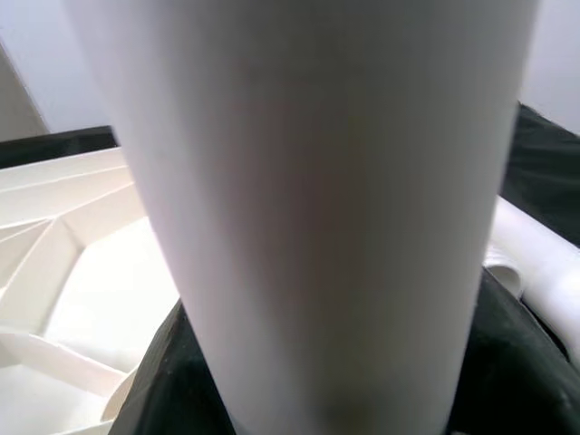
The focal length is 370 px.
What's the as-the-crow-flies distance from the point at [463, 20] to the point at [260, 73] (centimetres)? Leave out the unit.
2.3

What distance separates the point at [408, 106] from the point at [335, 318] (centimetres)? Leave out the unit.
3.0

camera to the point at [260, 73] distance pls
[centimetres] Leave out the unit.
3.9

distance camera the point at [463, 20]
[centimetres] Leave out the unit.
3.9

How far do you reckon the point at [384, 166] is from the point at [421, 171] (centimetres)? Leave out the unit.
0.5

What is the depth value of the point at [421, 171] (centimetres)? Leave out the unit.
4.5

